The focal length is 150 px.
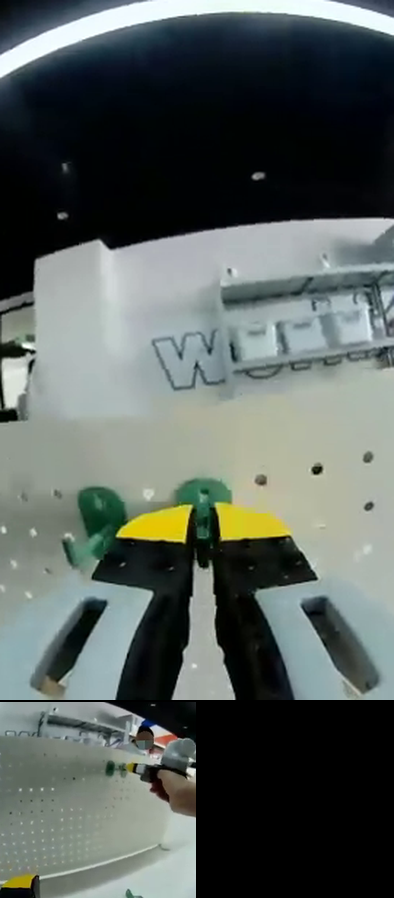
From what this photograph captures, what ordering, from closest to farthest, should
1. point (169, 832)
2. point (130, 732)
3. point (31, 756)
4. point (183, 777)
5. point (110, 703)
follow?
1. point (183, 777)
2. point (31, 756)
3. point (169, 832)
4. point (130, 732)
5. point (110, 703)

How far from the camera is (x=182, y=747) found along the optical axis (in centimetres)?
26.3

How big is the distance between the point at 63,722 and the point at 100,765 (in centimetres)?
236.2

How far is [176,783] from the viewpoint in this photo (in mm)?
258

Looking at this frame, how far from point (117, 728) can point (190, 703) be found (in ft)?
5.75

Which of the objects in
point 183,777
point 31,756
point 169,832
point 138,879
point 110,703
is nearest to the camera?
point 183,777

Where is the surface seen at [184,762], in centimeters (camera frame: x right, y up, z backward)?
(17.6, 8.0, -26.8)

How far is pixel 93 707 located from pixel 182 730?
2.87m

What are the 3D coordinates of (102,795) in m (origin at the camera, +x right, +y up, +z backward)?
(0.012, 0.014, -0.418)

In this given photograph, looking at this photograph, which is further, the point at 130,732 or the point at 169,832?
the point at 130,732

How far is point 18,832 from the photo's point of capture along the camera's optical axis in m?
0.32

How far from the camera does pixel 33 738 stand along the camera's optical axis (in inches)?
11.44

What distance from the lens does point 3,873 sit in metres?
0.31

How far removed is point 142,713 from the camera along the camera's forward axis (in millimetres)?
3212

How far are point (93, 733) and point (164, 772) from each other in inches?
115.78

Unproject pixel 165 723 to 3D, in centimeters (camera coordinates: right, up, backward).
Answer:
(181.5, 215.9, -352.8)

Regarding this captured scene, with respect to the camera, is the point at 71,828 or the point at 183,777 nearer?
the point at 183,777

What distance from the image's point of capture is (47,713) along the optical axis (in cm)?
185.6

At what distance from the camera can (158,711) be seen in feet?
9.74

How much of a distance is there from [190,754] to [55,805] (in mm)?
328

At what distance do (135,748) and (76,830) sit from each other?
1733 millimetres

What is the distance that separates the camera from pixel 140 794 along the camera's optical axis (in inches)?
19.45

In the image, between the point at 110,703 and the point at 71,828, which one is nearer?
the point at 71,828
